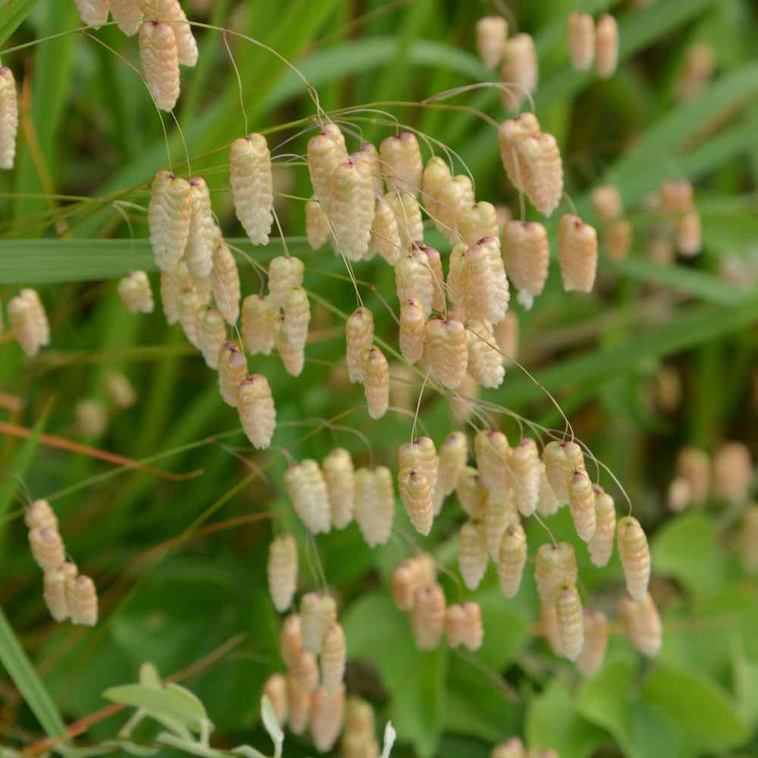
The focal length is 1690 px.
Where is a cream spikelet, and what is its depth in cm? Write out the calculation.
Pixel: (252, 186)
Endpoints: (247, 136), (258, 244)
Size in the image = √((258 − 247)² + (244 − 136)²) = 109 px
Real size ≈ 1.5 cm
Distance from the camera = focal length × real size ÷ size in the image = 1690 × 1.5 ÷ 109 = 23.3 cm
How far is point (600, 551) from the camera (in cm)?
25.5
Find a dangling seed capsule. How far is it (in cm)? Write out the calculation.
Pixel: (160, 63)
Endpoints: (153, 21), (167, 110)
Size in the image = √((167 − 153)² + (110 − 21)²) = 90 px
Real size ≈ 1.2 cm
Distance from the camera = focal length × real size ÷ size in the image = 1690 × 1.2 ÷ 90 = 22.5 cm
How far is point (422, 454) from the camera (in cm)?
24.2
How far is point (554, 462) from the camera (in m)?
0.245
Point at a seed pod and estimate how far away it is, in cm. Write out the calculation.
Pixel: (352, 209)
Endpoints: (349, 161), (352, 260)
Size in the image = √((352 − 349)² + (260 − 161)²) = 99 px
Real size ≈ 1.3 cm
Distance from the camera = focal length × real size ÷ size in the image = 1690 × 1.3 ÷ 99 = 22.2 cm
